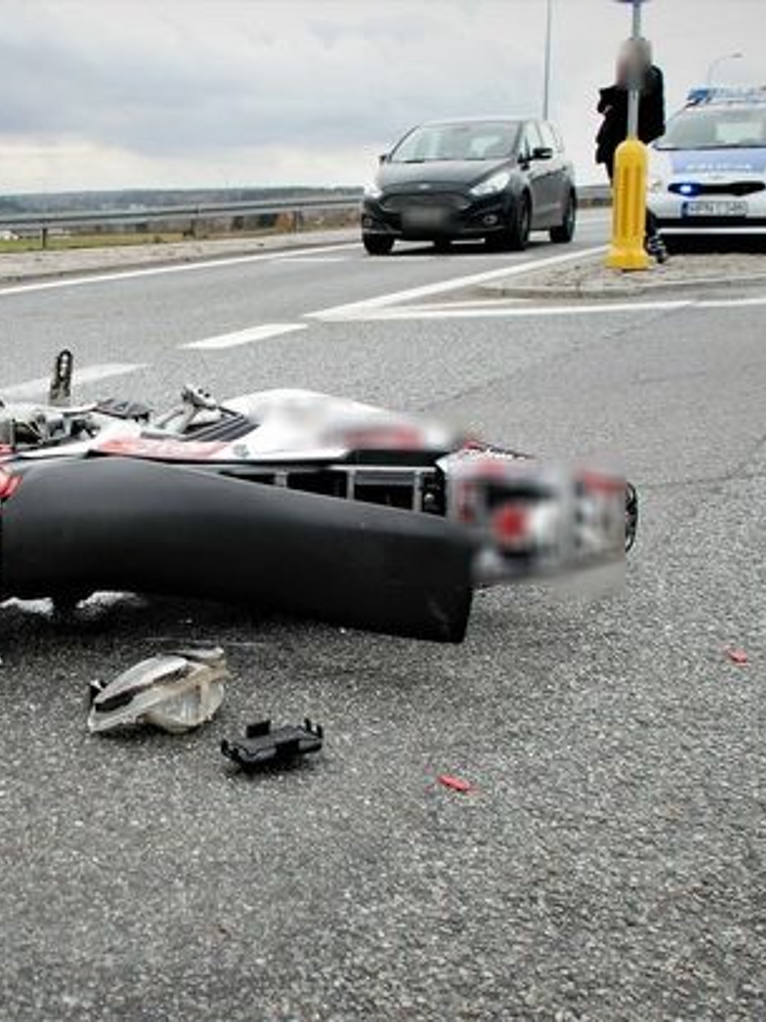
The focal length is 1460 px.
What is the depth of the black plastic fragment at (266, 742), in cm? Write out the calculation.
Endpoints: (222, 753), (323, 731)
Physical span ≈ 21.5 cm
Span in the image = √((323 - 222)² + (753 - 731)²) = 103 px
Distance from the camera = focal length · physical span / span in the image = 1460 · 21.5 / 103 = 304.8 cm
